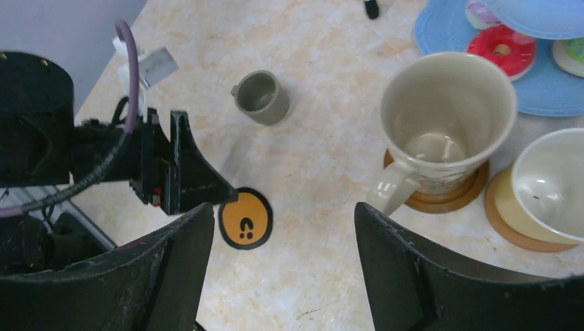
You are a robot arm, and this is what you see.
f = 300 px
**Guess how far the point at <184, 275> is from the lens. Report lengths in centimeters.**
10.5

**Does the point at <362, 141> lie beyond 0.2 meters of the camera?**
Yes

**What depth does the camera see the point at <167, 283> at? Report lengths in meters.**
0.091

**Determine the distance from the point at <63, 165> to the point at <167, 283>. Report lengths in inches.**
8.9

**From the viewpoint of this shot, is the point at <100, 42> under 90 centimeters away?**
Yes

